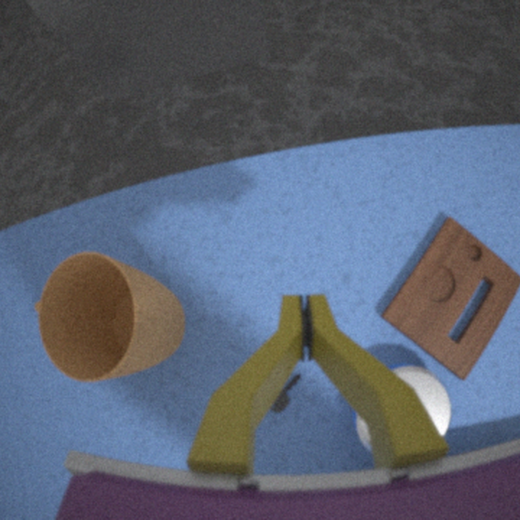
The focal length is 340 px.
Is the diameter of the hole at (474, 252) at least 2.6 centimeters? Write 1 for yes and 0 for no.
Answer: 0
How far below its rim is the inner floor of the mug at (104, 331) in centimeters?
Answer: 10.4 centimeters
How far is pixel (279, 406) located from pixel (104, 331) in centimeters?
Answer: 18.2 centimeters
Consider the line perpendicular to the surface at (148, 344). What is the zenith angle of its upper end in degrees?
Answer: 89 deg
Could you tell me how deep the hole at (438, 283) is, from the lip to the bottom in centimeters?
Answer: 0.5 centimeters
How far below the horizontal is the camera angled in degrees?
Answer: 75 deg
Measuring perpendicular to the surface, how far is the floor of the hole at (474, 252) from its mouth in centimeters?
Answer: 0.7 centimeters
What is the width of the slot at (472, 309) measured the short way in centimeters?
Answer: 1.4 centimeters
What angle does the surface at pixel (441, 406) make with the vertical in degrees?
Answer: 89 deg
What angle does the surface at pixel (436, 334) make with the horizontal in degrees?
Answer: 0 deg
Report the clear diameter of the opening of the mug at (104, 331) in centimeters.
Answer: 9.1 centimeters
